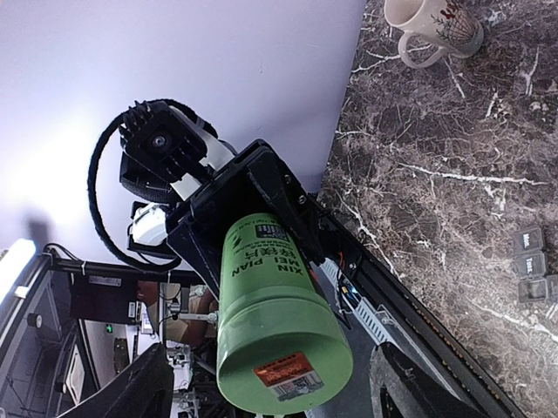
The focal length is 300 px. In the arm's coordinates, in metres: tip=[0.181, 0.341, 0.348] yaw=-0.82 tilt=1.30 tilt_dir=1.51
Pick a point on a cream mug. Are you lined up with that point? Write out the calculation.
Cream mug: pixel (440, 22)
Where the gripper would land if it went straight down: (271, 360)
Error right in the image ≈ -0.005 m, ignoring height (the point only appears right of the landing spot because of the viewpoint)
Error up in the image ≈ 0.344 m
Image right, in the arm's axes = (cos(yaw), sin(yaw)) = (cos(-0.82), sin(-0.82)) = (0.682, -0.731)
Image up, in the arm's axes = (-sin(yaw), cos(yaw)) = (0.731, 0.682)
Move = error right · image right + error up · image up = -0.005 · (0.682, -0.731) + 0.344 · (0.731, 0.682) = (0.248, 0.238) m
Target = tip + move = (0.181, 0.341) + (0.248, 0.238) = (0.429, 0.579) m
Distance to move = √(0.248² + 0.238²) = 0.344 m
Lined up (within 0.02 m)? 0.344 ≥ 0.02, so no
